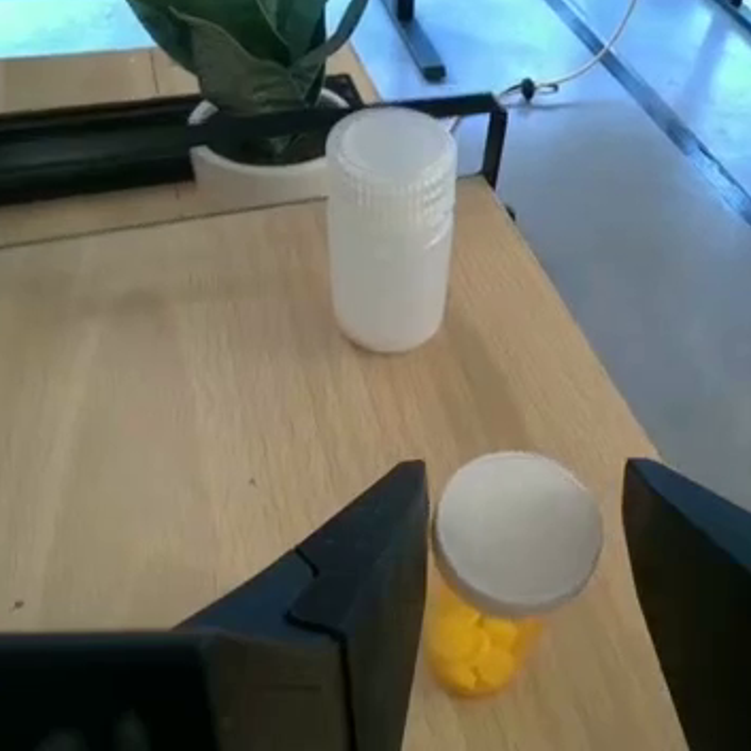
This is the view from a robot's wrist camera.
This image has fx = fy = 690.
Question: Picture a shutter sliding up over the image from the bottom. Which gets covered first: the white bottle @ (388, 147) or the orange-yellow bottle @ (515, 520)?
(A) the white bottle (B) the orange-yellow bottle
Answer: B

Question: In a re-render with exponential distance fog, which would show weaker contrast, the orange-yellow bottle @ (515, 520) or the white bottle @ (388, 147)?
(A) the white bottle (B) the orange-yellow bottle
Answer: A

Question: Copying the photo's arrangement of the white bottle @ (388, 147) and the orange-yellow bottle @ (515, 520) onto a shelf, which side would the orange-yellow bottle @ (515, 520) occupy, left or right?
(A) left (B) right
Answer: B

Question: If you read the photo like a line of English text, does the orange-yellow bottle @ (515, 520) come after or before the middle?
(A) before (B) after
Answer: B

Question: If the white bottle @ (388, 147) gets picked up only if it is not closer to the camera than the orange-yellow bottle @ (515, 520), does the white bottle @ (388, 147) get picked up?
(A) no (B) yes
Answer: B

